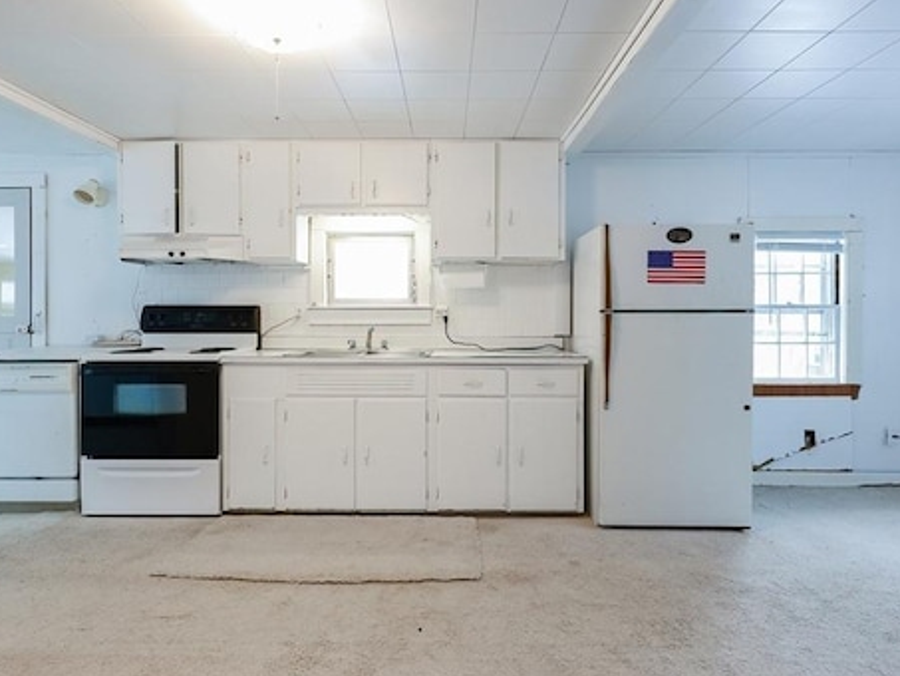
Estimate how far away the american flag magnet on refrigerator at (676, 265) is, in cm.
318.2
